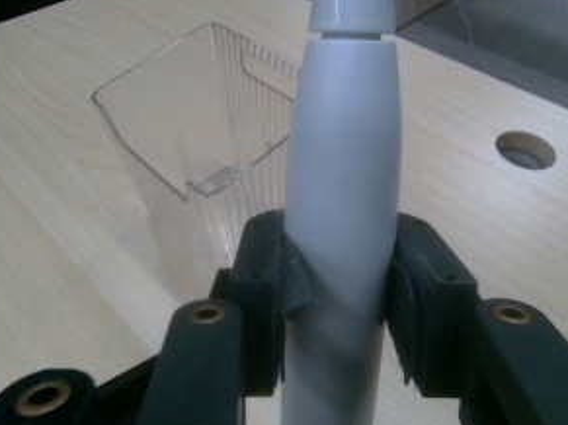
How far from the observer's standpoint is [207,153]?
1.039 ft

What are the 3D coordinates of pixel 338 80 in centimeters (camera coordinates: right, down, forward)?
(1.0, -2.4, 7.9)

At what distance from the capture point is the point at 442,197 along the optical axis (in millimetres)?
324

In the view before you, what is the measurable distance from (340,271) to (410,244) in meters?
0.015

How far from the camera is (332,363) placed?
0.304ft

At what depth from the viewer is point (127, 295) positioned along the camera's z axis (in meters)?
0.276

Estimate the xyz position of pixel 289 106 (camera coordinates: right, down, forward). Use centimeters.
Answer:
(0.4, -6.3, 25.2)

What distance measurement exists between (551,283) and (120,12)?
1.752ft

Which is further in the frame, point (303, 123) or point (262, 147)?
point (262, 147)

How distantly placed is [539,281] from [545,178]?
10.2cm

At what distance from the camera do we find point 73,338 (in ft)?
0.848

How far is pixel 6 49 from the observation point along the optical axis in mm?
468

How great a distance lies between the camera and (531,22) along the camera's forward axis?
1598 mm

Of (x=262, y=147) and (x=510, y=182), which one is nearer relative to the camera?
(x=262, y=147)

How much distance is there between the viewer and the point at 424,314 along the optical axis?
7.4 centimetres

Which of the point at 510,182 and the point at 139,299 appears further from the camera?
the point at 510,182

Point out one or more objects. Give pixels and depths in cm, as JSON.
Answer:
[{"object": "toothbrush", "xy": [340, 205], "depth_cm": 8.4}]

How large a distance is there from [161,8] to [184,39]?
31.6cm
